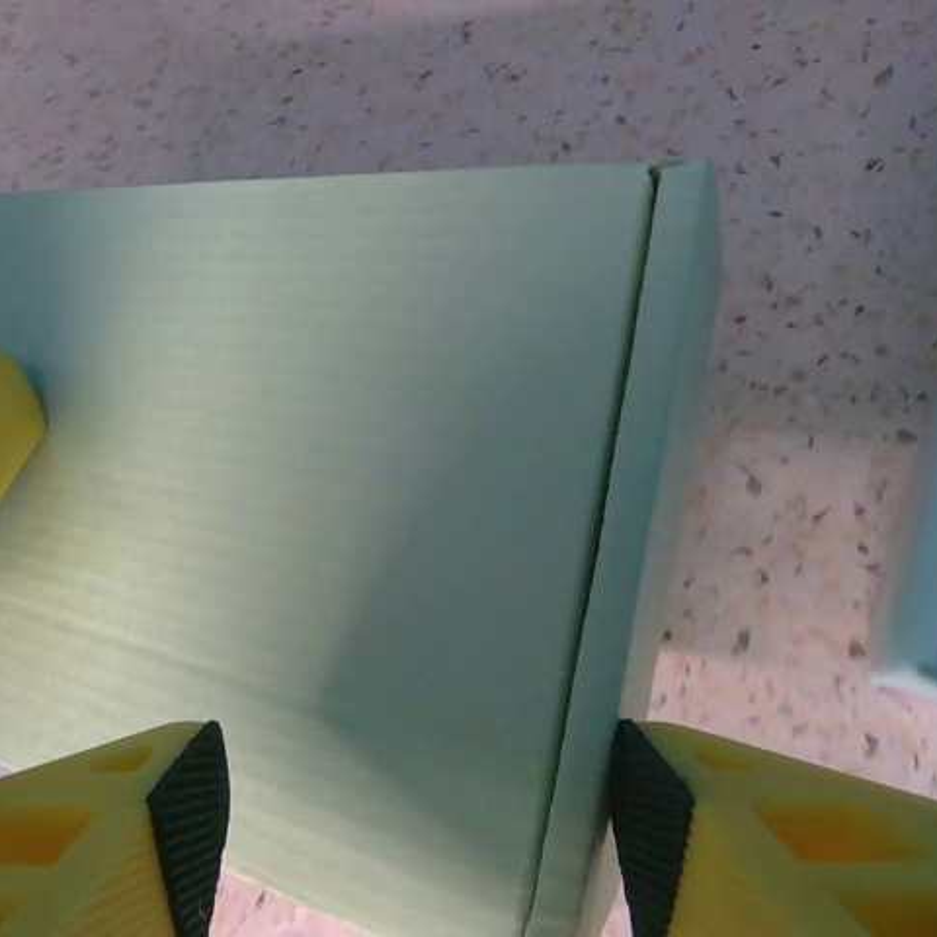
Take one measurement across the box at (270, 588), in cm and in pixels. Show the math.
Real size: about 10.3 cm
Endpoints: (228, 864), (334, 179)
Size in pixels = sqrt((334 - 228)^2 + (864 - 179)^2) = 693 px
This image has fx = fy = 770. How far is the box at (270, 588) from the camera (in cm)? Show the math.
Depth = focal length * real size / size in pixels = 770 * 10.3 / 693 = 11.4 cm
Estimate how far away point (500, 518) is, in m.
0.098
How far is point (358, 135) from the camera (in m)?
0.204
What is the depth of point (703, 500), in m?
0.160
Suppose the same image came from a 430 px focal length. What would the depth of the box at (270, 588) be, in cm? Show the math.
Depth = focal length * real size / size in pixels = 430 * 10.3 / 693 = 6.4 cm
